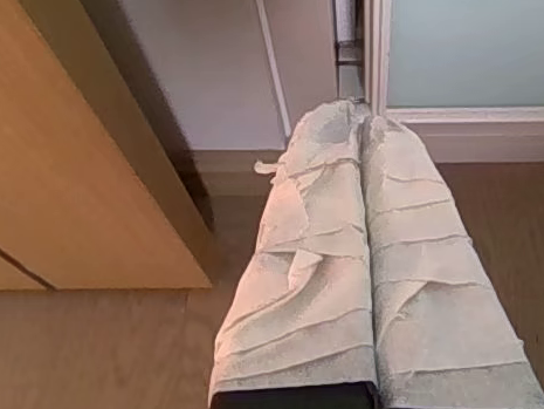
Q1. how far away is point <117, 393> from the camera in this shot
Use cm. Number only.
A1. 76.2

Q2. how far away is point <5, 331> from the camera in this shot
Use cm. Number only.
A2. 80.2

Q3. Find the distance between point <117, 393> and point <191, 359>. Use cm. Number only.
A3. 7.8

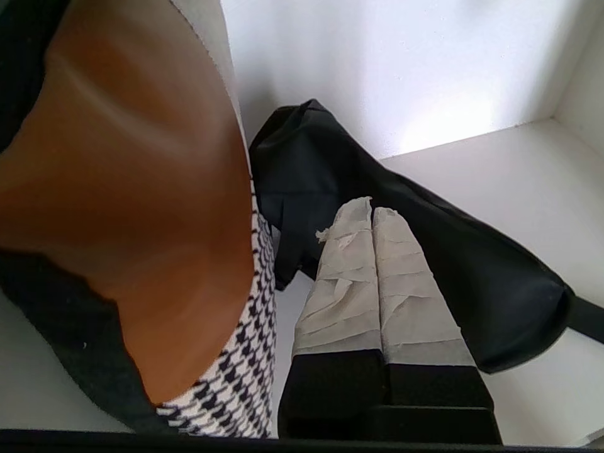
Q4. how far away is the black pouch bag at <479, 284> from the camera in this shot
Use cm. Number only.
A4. 31.4

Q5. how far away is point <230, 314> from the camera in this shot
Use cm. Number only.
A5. 25.6

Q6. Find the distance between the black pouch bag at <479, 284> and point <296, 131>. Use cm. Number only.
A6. 22.2

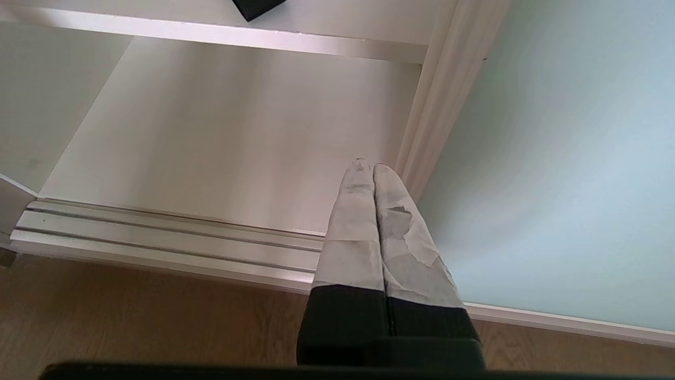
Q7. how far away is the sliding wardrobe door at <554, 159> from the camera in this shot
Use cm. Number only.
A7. 22.9

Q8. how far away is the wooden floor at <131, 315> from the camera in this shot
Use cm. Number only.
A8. 72.8

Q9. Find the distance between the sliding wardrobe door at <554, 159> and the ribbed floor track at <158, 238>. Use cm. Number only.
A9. 73.7

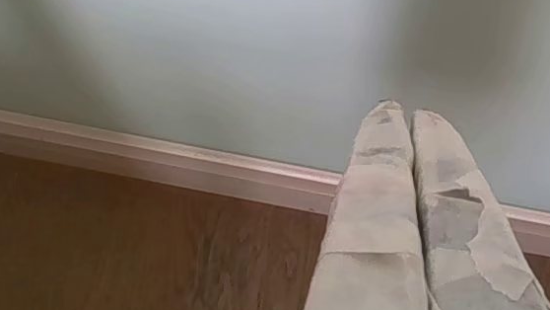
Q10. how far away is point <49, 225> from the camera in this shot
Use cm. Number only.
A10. 83.2

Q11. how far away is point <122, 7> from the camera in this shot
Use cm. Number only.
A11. 54.3

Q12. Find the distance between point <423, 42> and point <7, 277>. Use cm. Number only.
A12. 57.8

